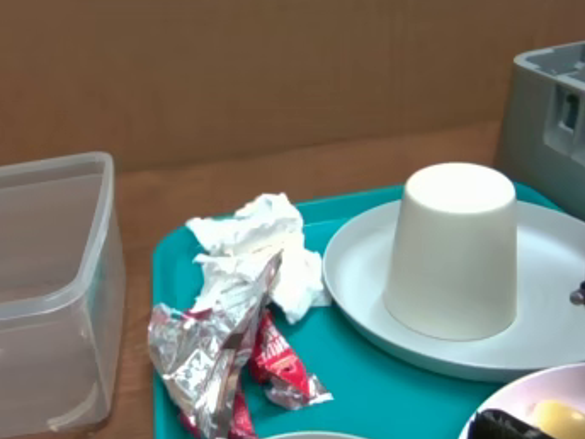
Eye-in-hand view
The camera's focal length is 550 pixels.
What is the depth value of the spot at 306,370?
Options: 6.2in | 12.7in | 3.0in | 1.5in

12.7in

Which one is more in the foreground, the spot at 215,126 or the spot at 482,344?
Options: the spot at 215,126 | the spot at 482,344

the spot at 482,344

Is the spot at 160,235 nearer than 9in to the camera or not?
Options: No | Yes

No

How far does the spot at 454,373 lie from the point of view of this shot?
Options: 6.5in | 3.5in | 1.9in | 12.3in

12.3in

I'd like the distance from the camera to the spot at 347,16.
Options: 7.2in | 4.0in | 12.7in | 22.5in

22.5in

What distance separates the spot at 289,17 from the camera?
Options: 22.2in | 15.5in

22.2in

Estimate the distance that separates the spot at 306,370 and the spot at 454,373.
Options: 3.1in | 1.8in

3.1in

